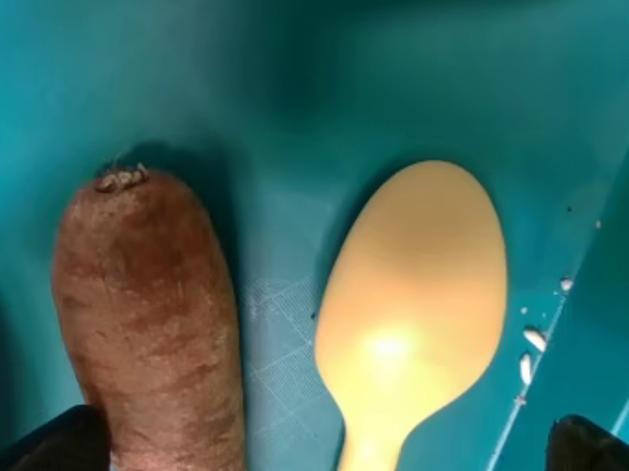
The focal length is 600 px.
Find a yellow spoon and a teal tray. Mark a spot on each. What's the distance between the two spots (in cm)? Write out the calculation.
Yellow spoon: pixel (414, 297), depth ~ 10.4 cm
Teal tray: pixel (273, 43), depth ~ 9.5 cm
Difference across the image ~ 4.8 cm
Depth difference = 10.4 - 9.5 = 0.9 cm
Total distance = sqrt(difference across the image**2 + depth difference**2) = sqrt(4.8**2 + 0.9**2) = 4.9 cm
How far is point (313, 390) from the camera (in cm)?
12.2
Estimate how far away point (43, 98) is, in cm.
9.7
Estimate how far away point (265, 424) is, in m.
0.124
